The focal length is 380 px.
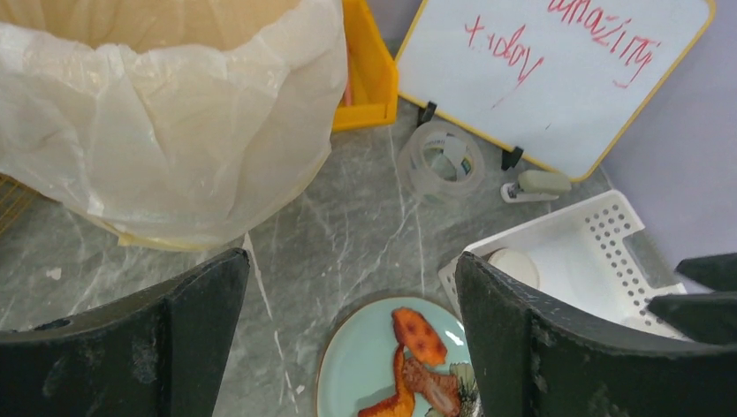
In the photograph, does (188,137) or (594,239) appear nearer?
(188,137)

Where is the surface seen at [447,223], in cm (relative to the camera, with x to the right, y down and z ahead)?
(10.8, 2.1, 52.1)

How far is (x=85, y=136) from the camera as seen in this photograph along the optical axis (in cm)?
21.5

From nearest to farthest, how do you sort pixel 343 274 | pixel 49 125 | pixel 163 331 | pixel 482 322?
1. pixel 163 331
2. pixel 482 322
3. pixel 49 125
4. pixel 343 274

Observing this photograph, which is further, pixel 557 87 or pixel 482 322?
pixel 557 87

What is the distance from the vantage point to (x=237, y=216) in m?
0.32

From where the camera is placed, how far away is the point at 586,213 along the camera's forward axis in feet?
1.86

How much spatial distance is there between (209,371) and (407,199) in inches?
16.49

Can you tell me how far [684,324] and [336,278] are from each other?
31.3cm

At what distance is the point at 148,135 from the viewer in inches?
8.22

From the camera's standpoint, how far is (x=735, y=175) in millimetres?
551

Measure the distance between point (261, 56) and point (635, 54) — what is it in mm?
532

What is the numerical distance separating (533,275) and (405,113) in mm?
293

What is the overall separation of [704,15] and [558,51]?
17.9 cm

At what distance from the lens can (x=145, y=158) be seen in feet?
0.72

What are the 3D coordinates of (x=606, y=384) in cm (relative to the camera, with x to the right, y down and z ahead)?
(3.5, 2.6, 5.6)

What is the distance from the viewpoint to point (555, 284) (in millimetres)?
534

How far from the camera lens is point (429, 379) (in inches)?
16.03

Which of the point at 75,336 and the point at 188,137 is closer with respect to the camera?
the point at 75,336

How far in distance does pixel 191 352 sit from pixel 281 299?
0.32 meters

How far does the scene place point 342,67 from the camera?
0.31 metres

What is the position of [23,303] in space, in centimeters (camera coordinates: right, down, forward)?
(-31.3, 8.6, 33.9)

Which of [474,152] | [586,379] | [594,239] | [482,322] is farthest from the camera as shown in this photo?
[594,239]
